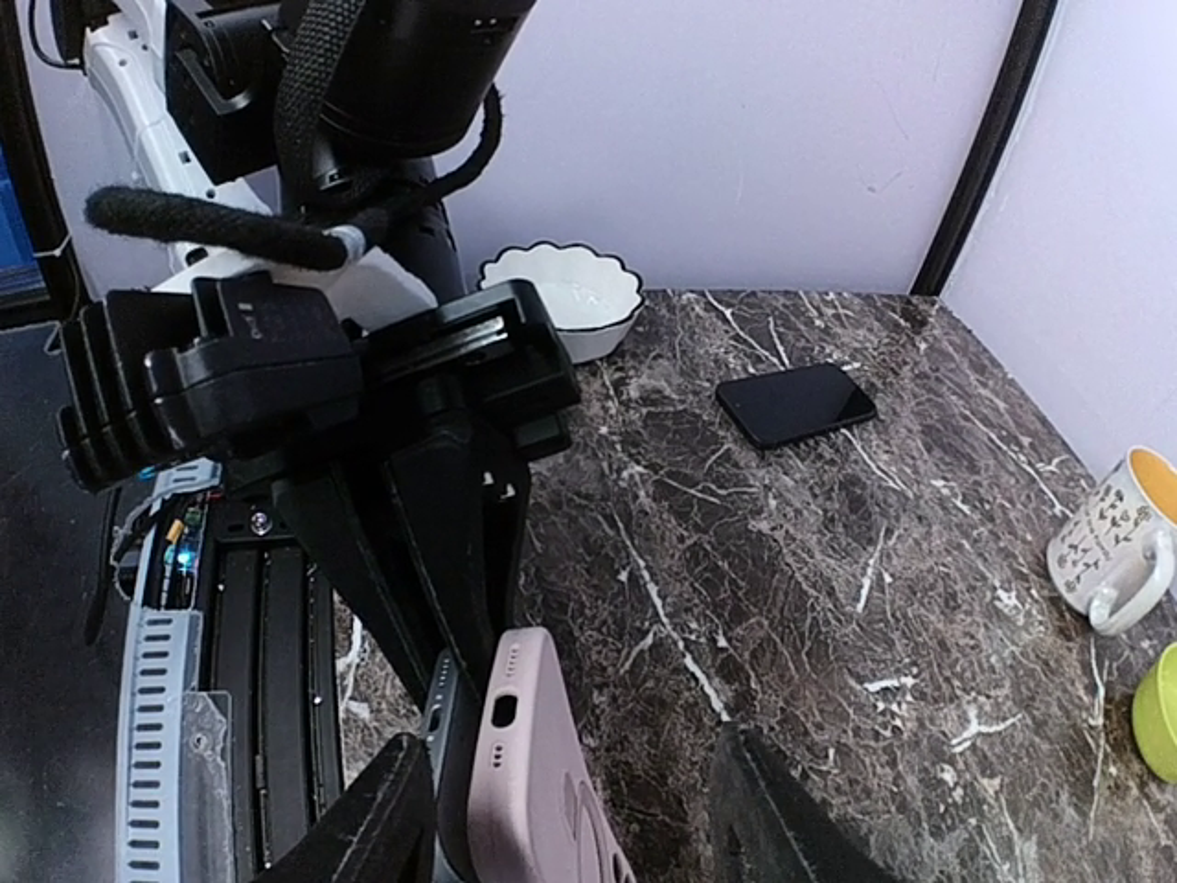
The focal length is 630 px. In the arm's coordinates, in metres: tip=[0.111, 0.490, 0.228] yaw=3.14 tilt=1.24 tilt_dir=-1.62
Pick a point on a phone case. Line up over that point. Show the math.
Phone case: at (537, 823)
Where the gripper would land: (553, 800)
Error right in the image ≈ -0.004 m
Error up in the image ≈ -0.006 m
Image right, in the arm's axes = (cos(yaw), sin(yaw)) = (cos(3.14), sin(3.14)) = (-1.000, 0.002)
Image up, in the arm's axes = (-sin(yaw), cos(yaw)) = (-0.002, -1.000)
Move = error right × image right + error up × image up = -0.004 × (-1.000, 0.002) + (-0.006) × (-0.002, -1.000) = (0.004, 0.006) m
Goal = tip + move = (0.111, 0.490) + (0.004, 0.006) = (0.115, 0.496) m
Distance to move = √(0.004² + 0.006²) = 0.007 m
Lined up to begin with (within 0.02 m)? 0.007 < 0.02, so yes
